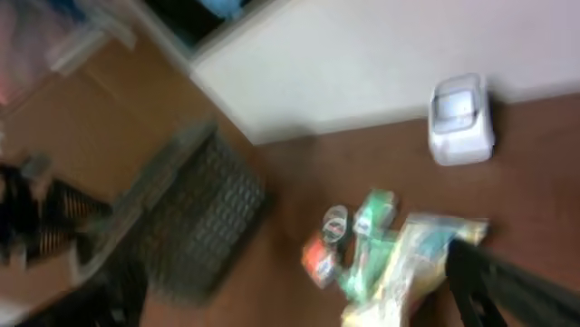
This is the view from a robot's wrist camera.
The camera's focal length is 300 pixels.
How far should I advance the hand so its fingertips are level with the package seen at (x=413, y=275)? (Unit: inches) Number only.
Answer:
7.5
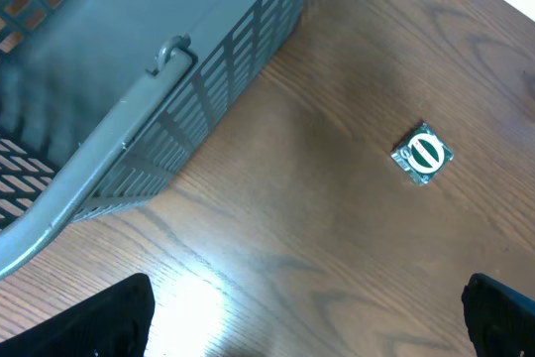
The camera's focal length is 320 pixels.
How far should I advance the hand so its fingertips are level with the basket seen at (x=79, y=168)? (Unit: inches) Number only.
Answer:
2.9
